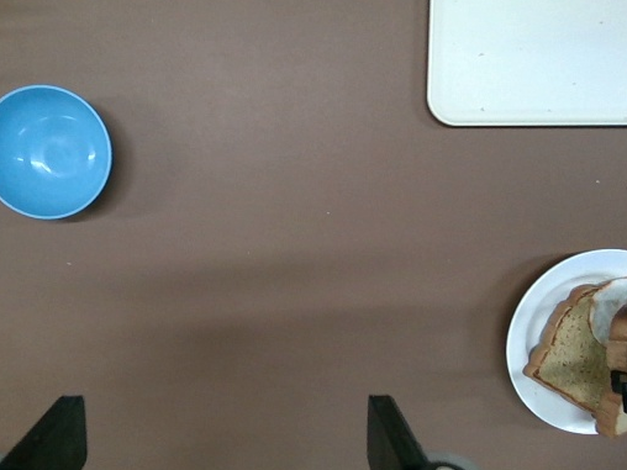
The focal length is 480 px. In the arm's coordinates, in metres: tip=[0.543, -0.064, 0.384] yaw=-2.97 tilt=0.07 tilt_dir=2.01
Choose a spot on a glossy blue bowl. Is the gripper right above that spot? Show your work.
Glossy blue bowl: pixel (45, 144)
Going straight down, the gripper lands at: (242, 226)
Offset right in the image ≈ -0.212 m
Offset up in the image ≈ 0.097 m
Image right, in the arm's axes = (cos(yaw), sin(yaw)) = (cos(-2.97), sin(-2.97)) = (-0.985, -0.171)
Image up, in the arm's axes = (-sin(yaw), cos(yaw)) = (0.171, -0.985)
Move = offset right · image right + offset up · image up = -0.212 · (-0.985, -0.171) + 0.097 · (0.171, -0.985) = (0.225, -0.059) m
New position = tip + move = (0.543, -0.064) + (0.225, -0.059) = (0.768, -0.123) m
Distance to move = √(0.225² + (-0.059)²) = 0.233 m
Lined up (within 0.02 m)? 0.233 ≥ 0.02, so no
